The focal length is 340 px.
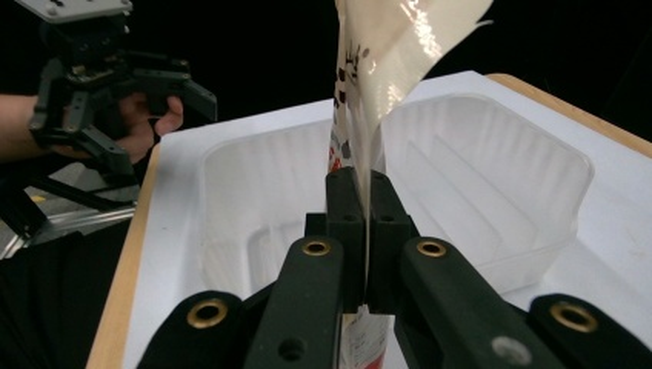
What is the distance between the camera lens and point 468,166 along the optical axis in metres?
0.25

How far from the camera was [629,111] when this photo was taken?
1061 millimetres

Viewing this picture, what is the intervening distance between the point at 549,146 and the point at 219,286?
8.72 inches

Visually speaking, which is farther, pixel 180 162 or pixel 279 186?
pixel 180 162

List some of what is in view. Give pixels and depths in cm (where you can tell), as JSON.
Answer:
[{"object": "pouch", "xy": [385, 69]}, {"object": "tub", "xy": [477, 192], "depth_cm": 22.9}]

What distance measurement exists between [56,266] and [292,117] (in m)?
0.32

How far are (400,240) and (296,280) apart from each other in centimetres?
2.9

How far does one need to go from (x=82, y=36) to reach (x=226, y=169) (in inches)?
6.14

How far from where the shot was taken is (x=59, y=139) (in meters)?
0.24

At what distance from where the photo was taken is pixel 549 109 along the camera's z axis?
16.55 inches

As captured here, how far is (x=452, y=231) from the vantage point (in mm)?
208

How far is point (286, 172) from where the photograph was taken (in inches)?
10.86

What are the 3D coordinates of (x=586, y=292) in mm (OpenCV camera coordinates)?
(178, 74, 226)

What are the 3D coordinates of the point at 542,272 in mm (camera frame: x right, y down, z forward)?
(146, 60, 224)

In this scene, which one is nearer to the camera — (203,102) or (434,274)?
(434,274)

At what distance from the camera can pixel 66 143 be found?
24.2 centimetres

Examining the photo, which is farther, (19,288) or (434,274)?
(19,288)

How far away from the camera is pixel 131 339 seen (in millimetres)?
235
